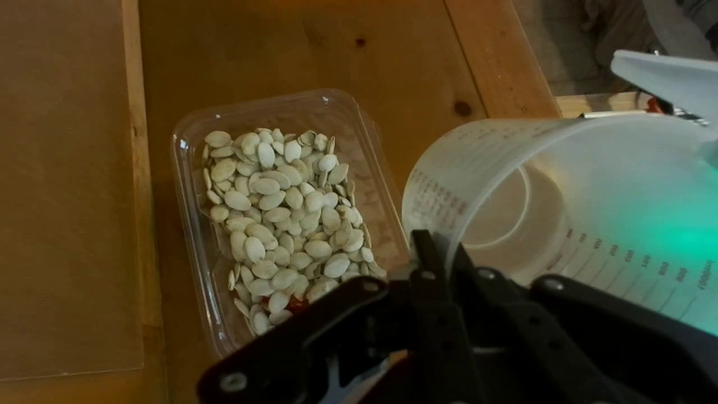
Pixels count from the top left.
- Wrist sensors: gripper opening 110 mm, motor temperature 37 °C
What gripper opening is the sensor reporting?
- 110 mm
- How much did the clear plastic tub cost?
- The photo doesn't show what the tub cost, so I can't tell.
- nearer the camera? the spot at pixel (x=41, y=47) or the spot at pixel (x=292, y=219)
- The spot at pixel (x=41, y=47) is nearer the lens.
- What is the direct line distance between the spot at pixel (x=292, y=219) and the plastic measuring jug at (x=561, y=214)?
- Around 179 millimetres.
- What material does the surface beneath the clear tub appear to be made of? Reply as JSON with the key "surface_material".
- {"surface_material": "wood"}
- What's the camera depth reading for the plastic measuring jug at (x=561, y=214)?
- 212 millimetres or so.
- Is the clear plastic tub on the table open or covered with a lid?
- Open, no lid
- Now determine: the spot at pixel (x=4, y=142) or the spot at pixel (x=242, y=115), which is farther from the camera?
- That's the spot at pixel (x=242, y=115).
